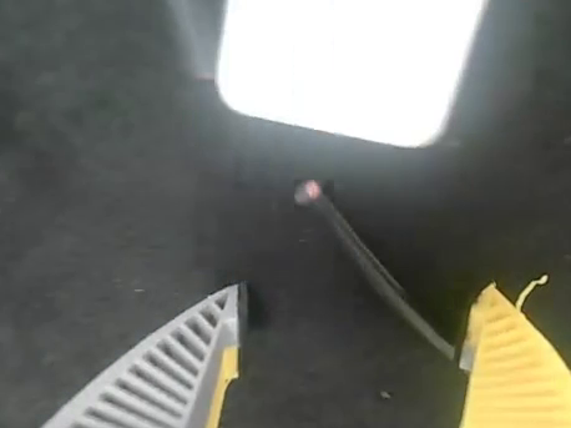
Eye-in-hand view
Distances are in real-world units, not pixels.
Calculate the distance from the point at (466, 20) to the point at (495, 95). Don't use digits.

Thirty millimetres

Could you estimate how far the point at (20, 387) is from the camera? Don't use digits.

One hundred twenty-nine millimetres

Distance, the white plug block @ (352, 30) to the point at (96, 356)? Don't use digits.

Ninety millimetres

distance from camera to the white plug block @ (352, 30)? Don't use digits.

Seventy-one millimetres

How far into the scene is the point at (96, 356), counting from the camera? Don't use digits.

One hundred twenty-four millimetres

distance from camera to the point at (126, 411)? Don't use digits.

Eighty-nine millimetres

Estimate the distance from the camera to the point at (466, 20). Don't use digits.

Seventy millimetres

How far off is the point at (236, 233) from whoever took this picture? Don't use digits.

One hundred nine millimetres

